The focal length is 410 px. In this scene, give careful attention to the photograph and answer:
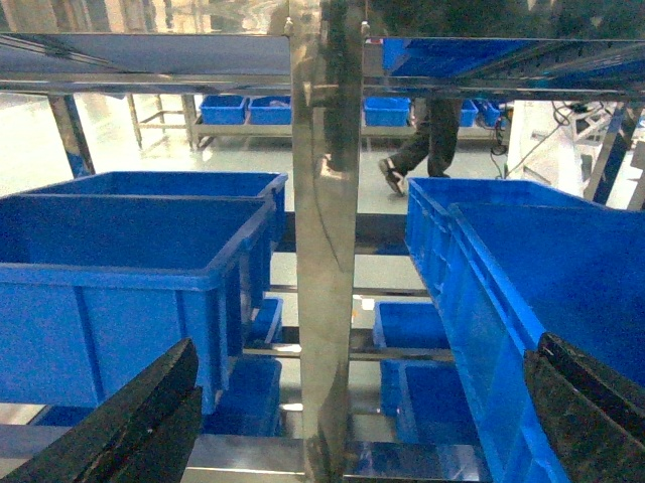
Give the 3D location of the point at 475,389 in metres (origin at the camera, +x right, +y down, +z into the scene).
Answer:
(0.161, 0.156, 0.459)

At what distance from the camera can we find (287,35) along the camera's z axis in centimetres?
20.5

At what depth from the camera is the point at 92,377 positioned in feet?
1.374

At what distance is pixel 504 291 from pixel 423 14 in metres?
0.255

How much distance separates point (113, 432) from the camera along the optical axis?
0.068m

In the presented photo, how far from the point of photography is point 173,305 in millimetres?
387

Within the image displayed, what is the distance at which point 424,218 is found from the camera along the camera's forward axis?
0.808 metres

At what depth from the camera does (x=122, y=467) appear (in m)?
0.069

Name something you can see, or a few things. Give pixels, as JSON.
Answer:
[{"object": "shelf", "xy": [325, 253]}]

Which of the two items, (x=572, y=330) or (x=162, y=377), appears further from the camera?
(x=572, y=330)

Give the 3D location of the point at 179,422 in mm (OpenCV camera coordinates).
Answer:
(-33, 38, 90)

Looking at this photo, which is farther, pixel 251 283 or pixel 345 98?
pixel 251 283

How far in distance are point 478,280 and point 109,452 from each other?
0.450 metres

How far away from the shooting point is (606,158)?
0.961m

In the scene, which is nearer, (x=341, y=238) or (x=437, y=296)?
(x=341, y=238)

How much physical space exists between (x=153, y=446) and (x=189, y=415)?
0.055 feet

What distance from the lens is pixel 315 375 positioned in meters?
0.321

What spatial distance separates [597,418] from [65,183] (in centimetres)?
104.0
